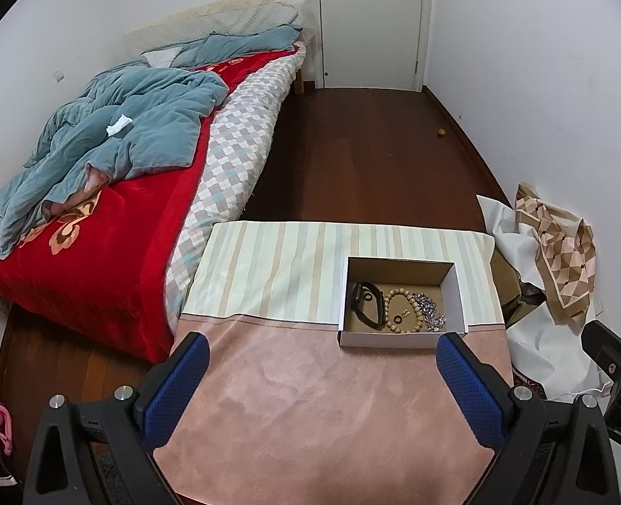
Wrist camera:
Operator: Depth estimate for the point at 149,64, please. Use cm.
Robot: About 138.4 centimeters
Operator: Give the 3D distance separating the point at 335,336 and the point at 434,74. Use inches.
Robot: About 87.4 inches
